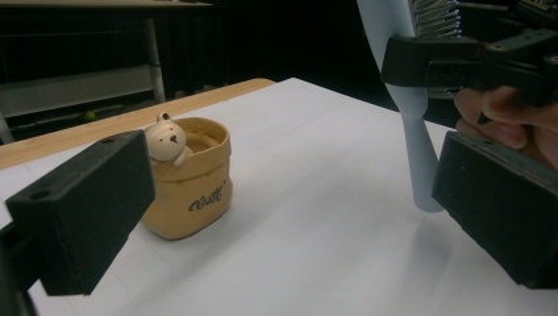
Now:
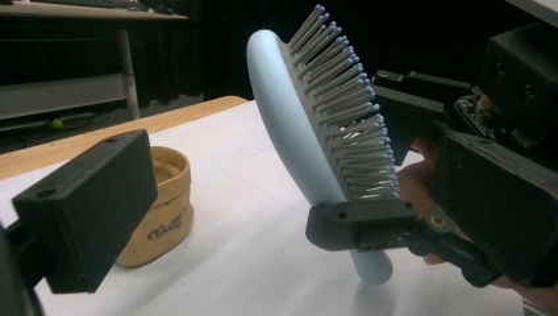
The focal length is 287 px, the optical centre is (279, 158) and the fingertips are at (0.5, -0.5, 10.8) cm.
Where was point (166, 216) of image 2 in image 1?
[207, 187]
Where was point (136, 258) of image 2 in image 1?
[177, 231]
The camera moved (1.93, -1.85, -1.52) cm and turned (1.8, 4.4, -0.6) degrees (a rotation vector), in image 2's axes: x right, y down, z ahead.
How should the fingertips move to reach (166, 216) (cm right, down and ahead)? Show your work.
Match in image 1: (207, 187)
Lens distortion: small
Corrected for the turn = (207, 187) rotated by (-1.8, -4.4, 0.6) degrees = (182, 196)
Parallax in y = 196 - 216 = -20 px
Pixels from centre = 196 - 158 = 38 px
Depth = (focal length * move down - pixels from centre * move ahead) / parallax = (287 * (-1.85) - 38 * (-1.52)) / (-20) = (-530.95 - (-57.76)) / (-20) = -473.19 / (-20) = 23.7 cm
Right of the camera = (x - centre x) * depth / focal length = (166 - 279) * 23.7 / 287 = -9.3 cm
Down from the camera = (y - centre y) * depth / focal length = (216 - 158) * 23.7 / 287 = 4.8 cm
From the fingertips = (right, down, depth) - fingertips = (-9.3, 4.8, 23.7) - (0.5, -0.5, 10.8) = (-9.8, 5.3, 12.9) cm
Between the fingers? no
